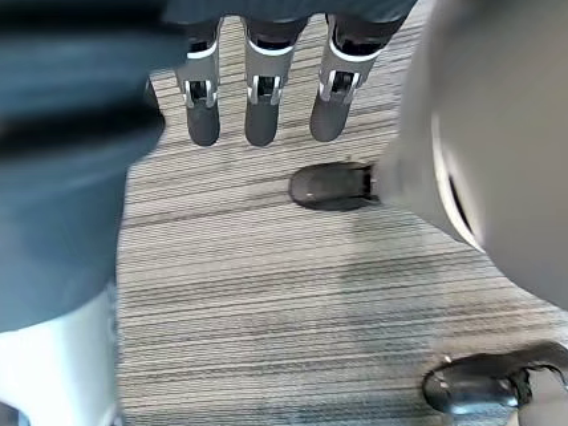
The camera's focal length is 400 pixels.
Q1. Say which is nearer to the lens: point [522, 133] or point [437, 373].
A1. point [522, 133]

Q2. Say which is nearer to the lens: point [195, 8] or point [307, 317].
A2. point [195, 8]

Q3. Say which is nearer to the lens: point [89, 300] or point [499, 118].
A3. point [89, 300]

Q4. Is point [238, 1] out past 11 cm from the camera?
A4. no

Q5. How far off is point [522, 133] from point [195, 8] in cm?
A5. 8.6

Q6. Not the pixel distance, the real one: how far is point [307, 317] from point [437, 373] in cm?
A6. 18.0

